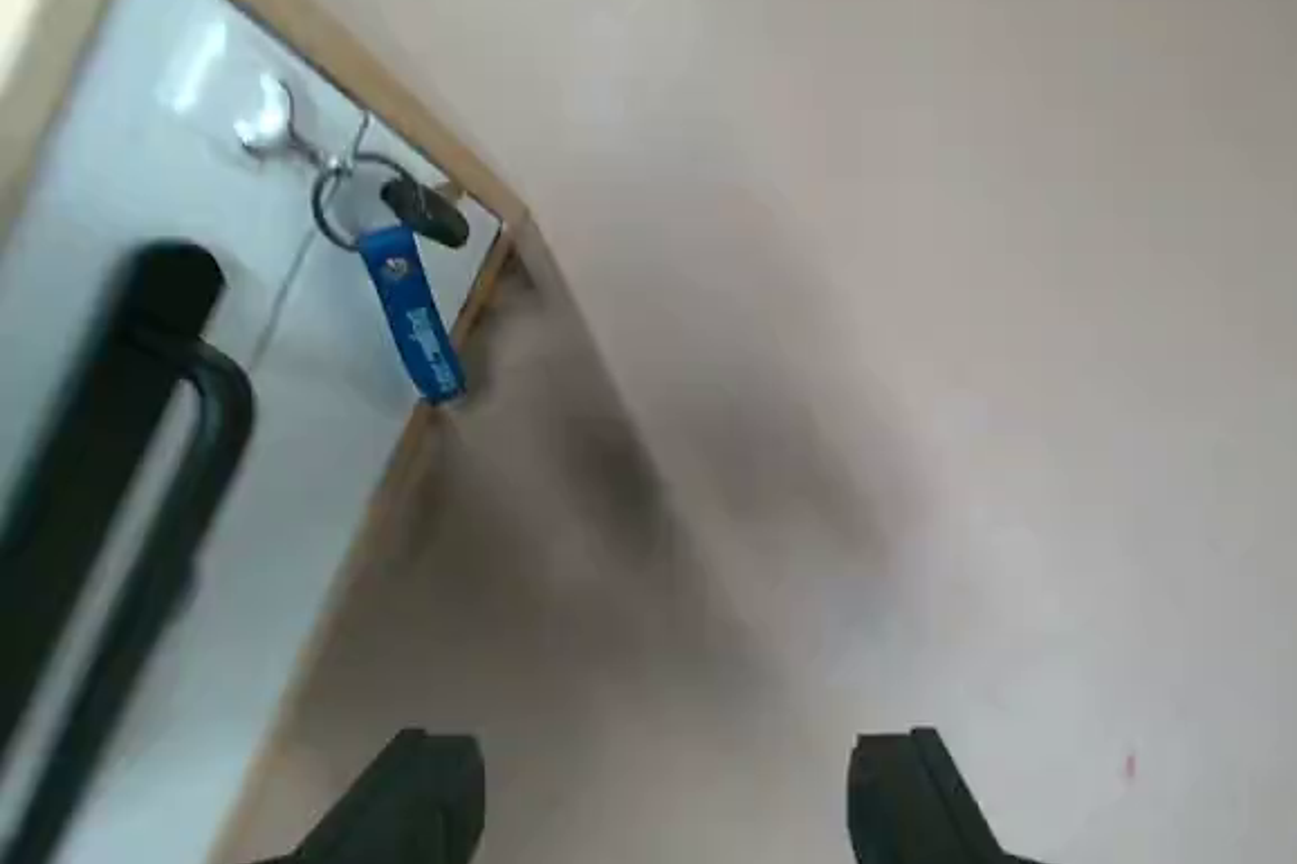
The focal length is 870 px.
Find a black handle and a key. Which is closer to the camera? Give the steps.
Black handle: pixel (146, 351), depth: about 20.2 cm
Key: pixel (416, 205), depth: about 25.0 cm
Comparison: 20.2 < 25.0
Closer to the camera: black handle
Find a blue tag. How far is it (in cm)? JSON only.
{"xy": [391, 250], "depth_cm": 25.1}
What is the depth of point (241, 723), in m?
0.333
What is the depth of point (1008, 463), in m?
0.332
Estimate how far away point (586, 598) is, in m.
0.353
